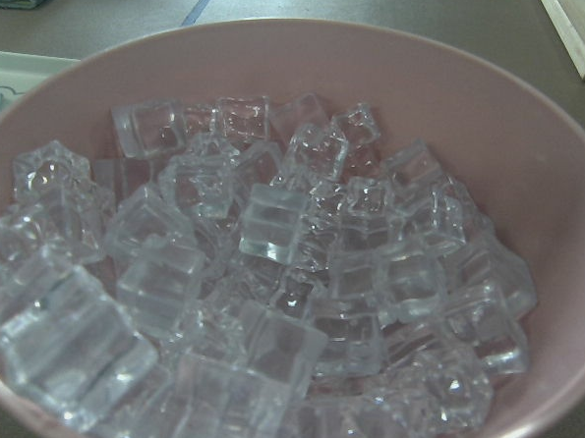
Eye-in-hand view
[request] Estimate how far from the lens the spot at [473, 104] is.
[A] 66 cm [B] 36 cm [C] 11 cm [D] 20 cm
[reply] [D]
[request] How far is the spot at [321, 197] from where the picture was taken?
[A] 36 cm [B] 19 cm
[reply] [B]
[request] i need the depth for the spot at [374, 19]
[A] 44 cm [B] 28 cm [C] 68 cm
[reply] [A]
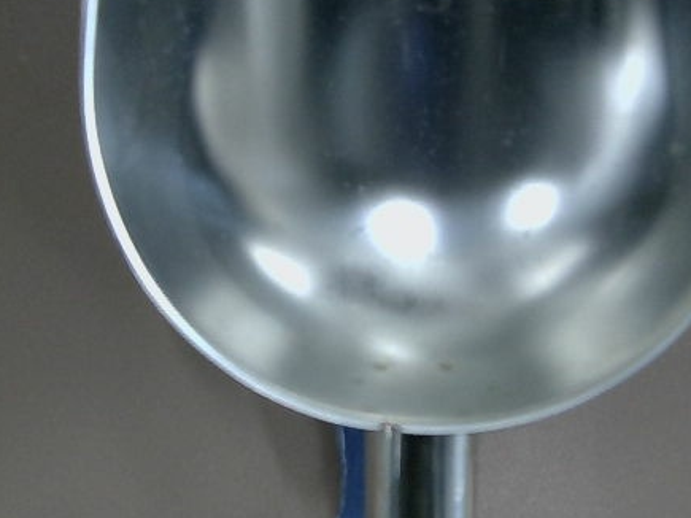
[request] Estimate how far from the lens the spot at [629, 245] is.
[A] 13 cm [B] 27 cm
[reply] [A]
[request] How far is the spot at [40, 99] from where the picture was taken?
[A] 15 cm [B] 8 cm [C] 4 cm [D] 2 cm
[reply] [A]
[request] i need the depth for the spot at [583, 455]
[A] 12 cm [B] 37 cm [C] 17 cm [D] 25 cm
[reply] [C]
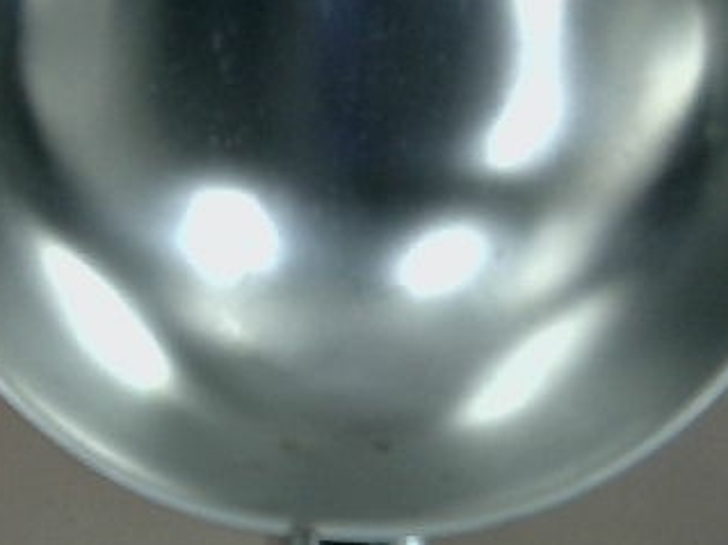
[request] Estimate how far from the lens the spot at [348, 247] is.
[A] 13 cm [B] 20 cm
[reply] [A]
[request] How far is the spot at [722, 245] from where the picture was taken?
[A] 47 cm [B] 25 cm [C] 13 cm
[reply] [C]
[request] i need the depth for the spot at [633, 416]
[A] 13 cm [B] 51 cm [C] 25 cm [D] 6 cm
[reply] [A]
